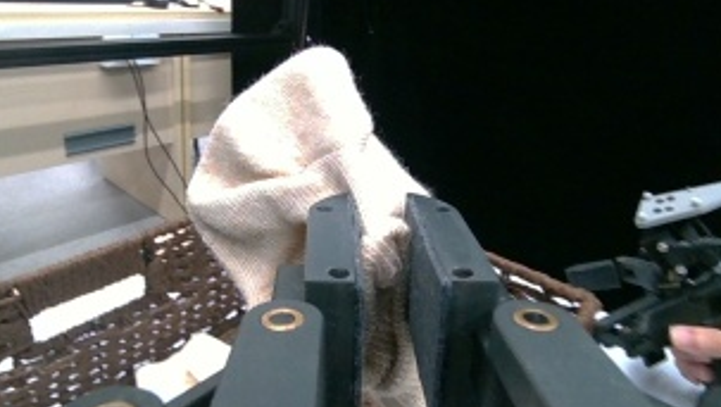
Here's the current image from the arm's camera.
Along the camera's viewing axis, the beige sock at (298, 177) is 4 inches out.
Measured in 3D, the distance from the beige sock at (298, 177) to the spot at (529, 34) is 50 inches.
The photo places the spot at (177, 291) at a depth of 15 inches.
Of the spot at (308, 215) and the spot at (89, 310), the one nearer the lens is the spot at (308, 215).
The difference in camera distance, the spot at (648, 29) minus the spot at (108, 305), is 28 inches.
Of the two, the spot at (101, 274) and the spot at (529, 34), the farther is the spot at (529, 34).
